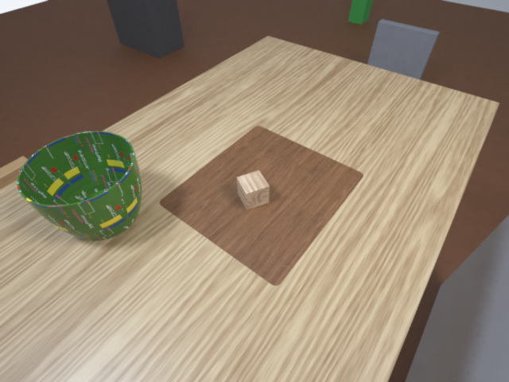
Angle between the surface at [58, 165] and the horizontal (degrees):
83°
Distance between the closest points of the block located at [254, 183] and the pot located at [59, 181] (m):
0.17 metres
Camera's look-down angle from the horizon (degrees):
48°
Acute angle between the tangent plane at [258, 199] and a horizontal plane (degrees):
90°
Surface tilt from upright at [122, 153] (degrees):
6°
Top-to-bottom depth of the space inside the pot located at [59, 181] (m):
0.12 metres
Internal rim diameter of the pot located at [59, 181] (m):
0.16 metres
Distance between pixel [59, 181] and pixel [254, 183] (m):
0.34 metres
